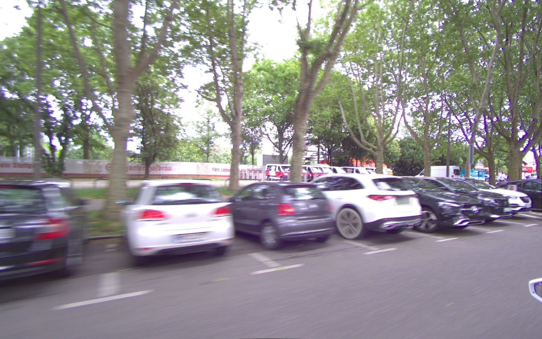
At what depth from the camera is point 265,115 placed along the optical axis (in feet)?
121

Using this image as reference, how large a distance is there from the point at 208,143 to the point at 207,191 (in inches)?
1823

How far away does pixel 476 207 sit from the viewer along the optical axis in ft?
25.6

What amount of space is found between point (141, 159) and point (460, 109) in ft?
143

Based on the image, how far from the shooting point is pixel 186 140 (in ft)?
151

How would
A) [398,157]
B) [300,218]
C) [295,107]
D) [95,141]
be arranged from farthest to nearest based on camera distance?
[398,157]
[95,141]
[295,107]
[300,218]

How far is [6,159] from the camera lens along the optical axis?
98.4 feet

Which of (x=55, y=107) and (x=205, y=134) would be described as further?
(x=205, y=134)

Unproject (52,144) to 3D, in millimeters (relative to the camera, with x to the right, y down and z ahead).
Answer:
(-23448, -2763, 29480)

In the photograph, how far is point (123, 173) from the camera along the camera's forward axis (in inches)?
347

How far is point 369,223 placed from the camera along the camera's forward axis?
662 cm

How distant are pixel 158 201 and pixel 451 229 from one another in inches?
308

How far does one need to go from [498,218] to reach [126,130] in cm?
1324

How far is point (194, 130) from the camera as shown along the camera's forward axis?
49.5 m

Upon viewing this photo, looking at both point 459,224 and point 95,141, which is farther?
point 95,141

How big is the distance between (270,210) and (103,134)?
156 ft

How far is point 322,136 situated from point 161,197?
150 feet

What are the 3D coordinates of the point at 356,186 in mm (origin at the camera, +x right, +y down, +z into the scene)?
(2133, 374, 7071)

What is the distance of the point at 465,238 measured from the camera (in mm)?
6820

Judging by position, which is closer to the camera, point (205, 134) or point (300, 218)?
point (300, 218)

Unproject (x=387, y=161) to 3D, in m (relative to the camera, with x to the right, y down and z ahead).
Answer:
(22.69, -1.94, 54.97)

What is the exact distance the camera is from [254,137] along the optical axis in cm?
4556

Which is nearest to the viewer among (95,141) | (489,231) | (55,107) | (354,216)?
(354,216)
